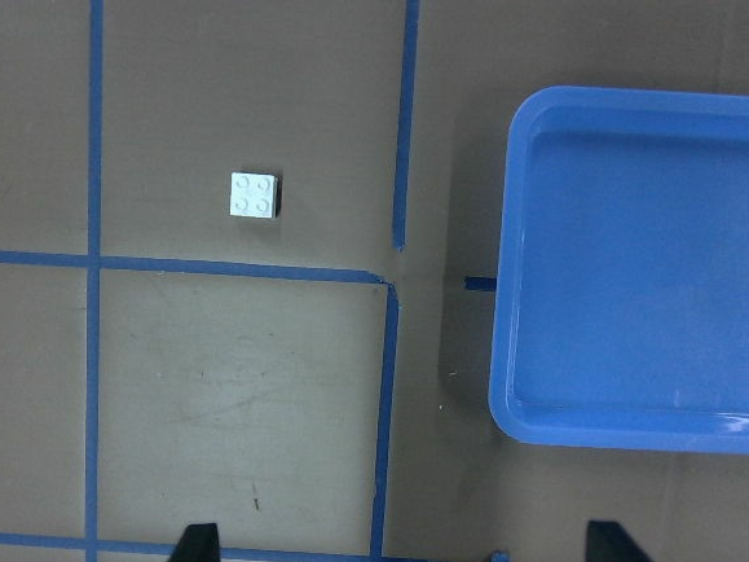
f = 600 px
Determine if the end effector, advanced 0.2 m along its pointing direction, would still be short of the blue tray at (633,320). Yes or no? Yes
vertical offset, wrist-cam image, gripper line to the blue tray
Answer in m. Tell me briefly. Should be 0.015 m up.
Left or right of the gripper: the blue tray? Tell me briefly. My answer: right.
